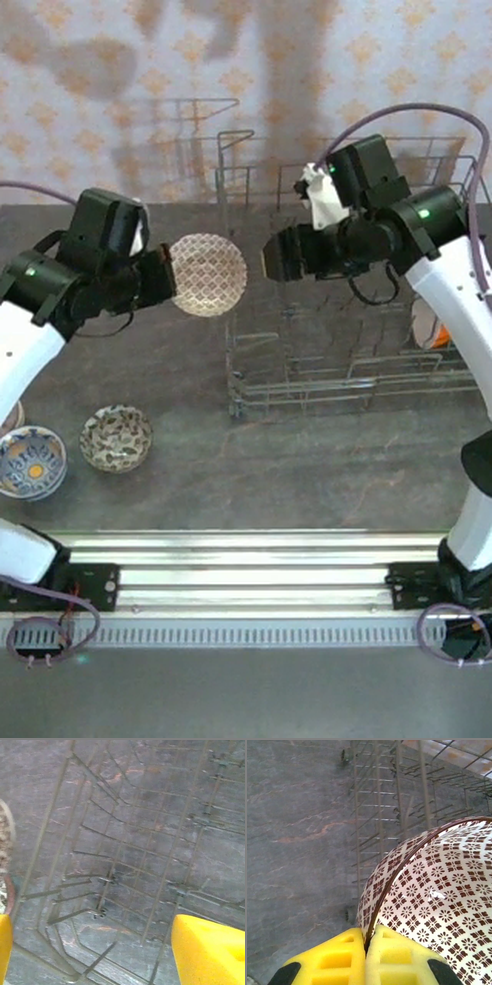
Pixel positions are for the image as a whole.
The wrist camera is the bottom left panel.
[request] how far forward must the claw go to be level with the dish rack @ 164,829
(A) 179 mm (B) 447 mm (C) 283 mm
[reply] (C)
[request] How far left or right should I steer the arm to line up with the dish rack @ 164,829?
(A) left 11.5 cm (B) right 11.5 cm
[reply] (B)
